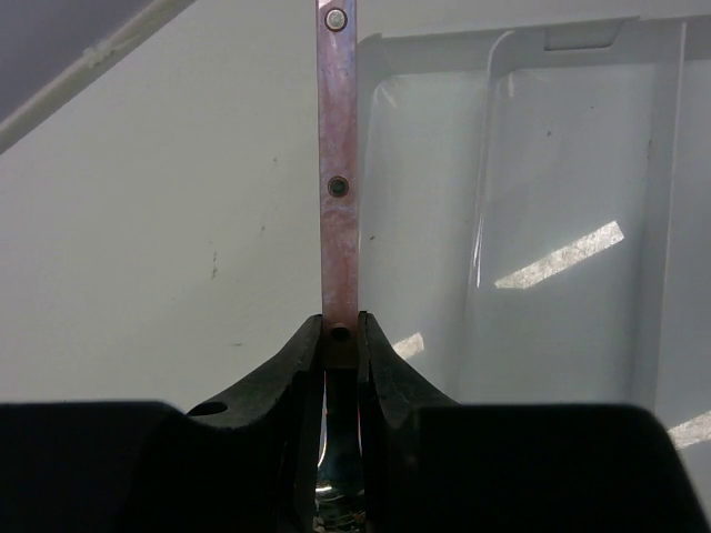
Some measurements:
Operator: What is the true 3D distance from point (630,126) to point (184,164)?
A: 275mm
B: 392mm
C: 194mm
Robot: A
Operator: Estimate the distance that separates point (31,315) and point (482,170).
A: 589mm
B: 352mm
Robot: B
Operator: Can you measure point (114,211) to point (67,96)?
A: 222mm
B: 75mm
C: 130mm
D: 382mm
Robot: C
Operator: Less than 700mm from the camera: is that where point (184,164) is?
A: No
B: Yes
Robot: B
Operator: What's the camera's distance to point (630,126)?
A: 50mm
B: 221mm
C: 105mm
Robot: B
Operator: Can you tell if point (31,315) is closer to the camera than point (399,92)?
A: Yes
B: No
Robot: B
